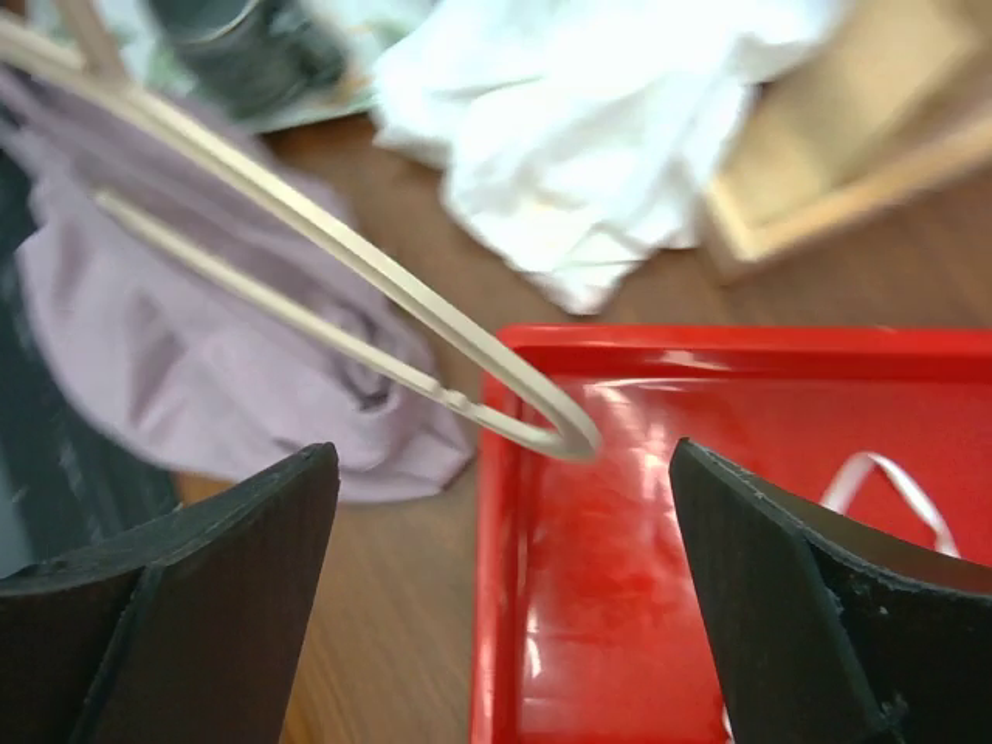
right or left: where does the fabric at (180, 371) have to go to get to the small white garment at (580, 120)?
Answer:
right
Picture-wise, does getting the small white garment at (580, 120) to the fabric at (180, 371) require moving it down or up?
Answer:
down
